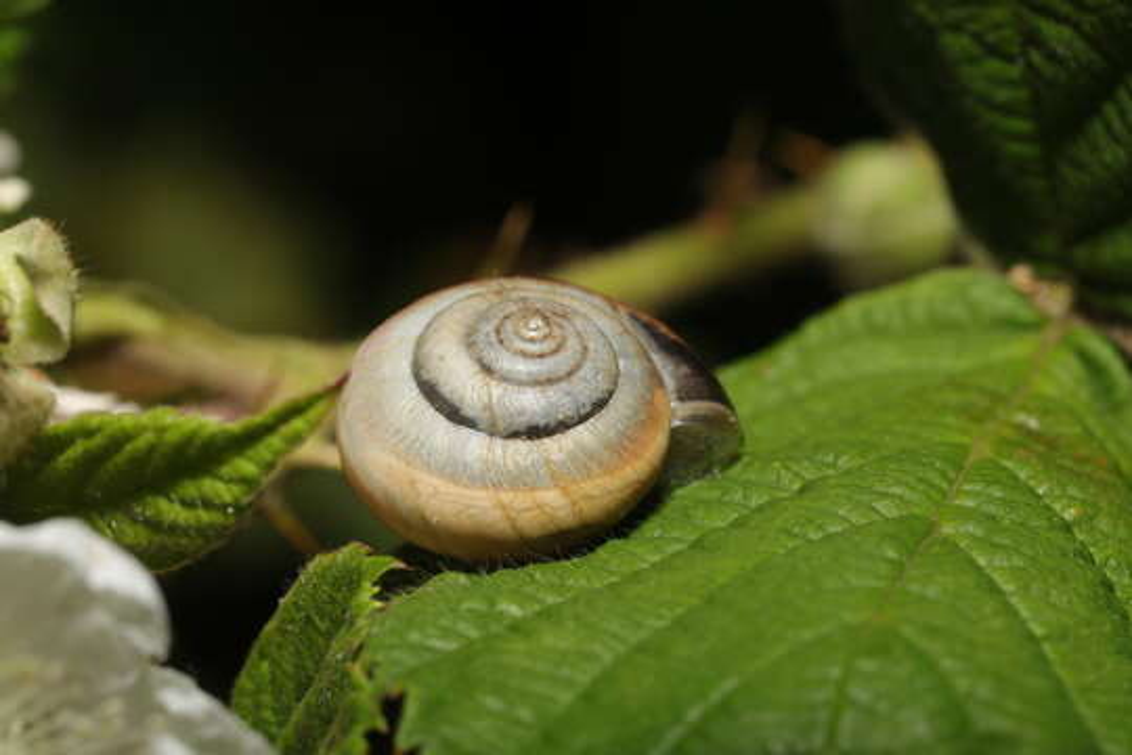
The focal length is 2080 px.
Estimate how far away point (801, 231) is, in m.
0.101
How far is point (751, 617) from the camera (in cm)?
6.4
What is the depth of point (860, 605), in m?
0.064
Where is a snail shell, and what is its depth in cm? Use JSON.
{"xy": [523, 418], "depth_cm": 7.0}
